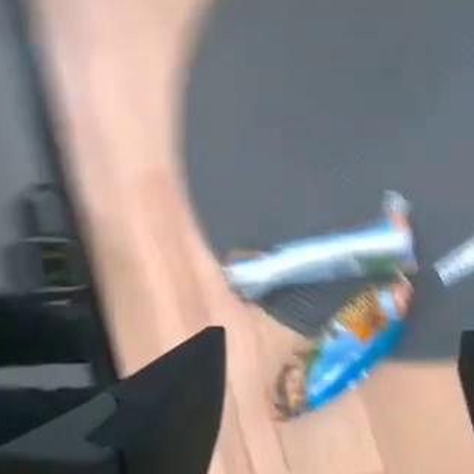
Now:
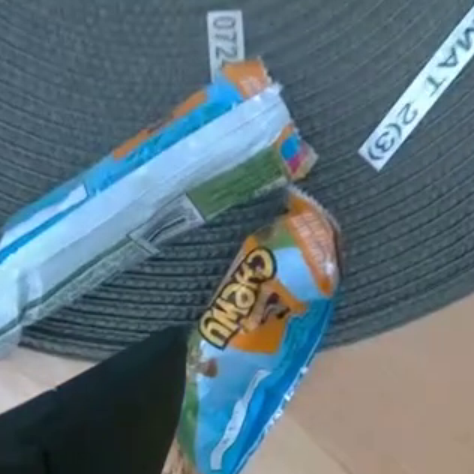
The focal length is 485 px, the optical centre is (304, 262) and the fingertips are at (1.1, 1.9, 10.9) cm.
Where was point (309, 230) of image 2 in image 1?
[400, 291]
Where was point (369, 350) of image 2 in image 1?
[410, 375]
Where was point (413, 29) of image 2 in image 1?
out of view
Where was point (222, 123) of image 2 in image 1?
[383, 237]
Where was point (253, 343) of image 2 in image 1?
[358, 331]
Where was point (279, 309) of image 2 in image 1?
[375, 320]
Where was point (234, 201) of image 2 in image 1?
[375, 269]
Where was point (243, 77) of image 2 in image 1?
[397, 222]
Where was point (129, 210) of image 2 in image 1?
[333, 257]
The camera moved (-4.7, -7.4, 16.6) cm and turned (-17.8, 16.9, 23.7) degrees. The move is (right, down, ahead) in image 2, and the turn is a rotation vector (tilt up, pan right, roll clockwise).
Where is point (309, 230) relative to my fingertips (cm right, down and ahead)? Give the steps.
In image 1: (400, 291)
Lens distortion: small
Corrected for the turn = (400, 291) rotated by (17.8, -16.9, -23.7) degrees = (231, 129)
Disparity in y = 129 - 230 = -101 px
Pixels from centre = 129 - 262 = -133 px
Depth = (focal length * move down - pixels from centre * move ahead) / disparity = (485 * (-7.4) - (-133) * 16.6) / (-101) = (-3589 - (-2207.8)) / (-101) = -1381.2 / (-101) = 13.7 cm
Right of the camera = (x - centre x) * depth / focal length = (309 - 304) * 13.7 / 485 = 0.1 cm
Down from the camera = (y - centre y) * depth / focal length = (230 - 262) * 13.7 / 485 = -0.9 cm
From the fingertips = (right, down, depth) - fingertips = (0.1, -0.9, 13.7) - (1.1, 1.9, 10.9) = (-1.0, -2.8, 2.8) cm
Is that point where the fingertips would close? no
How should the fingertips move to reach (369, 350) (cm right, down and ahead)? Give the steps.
In image 1: (410, 375)
Lens distortion: small
Corrected for the turn = (410, 375) rotated by (17.8, -16.9, -23.7) degrees = (272, 203)
Disparity in y = 203 - 350 = -147 px
Pixels from centre = 203 - 262 = -59 px
Depth = (focal length * move down - pixels from centre * move ahead) / disparity = (485 * (-7.4) - (-59) * 16.6) / (-147) = (-3589 - (-979.4)) / (-147) = -2609.6 / (-147) = 17.8 cm
Right of the camera = (x - centre x) * depth / focal length = (369 - 304) * 17.8 / 485 = 2.4 cm
Down from the camera = (y - centre y) * depth / focal length = (350 - 262) * 17.8 / 485 = 3.2 cm
From the fingertips = (right, down, depth) - fingertips = (2.4, 3.2, 17.8) - (1.1, 1.9, 10.9) = (1.3, 1.3, 6.9) cm
Is that point where the fingertips would close? no
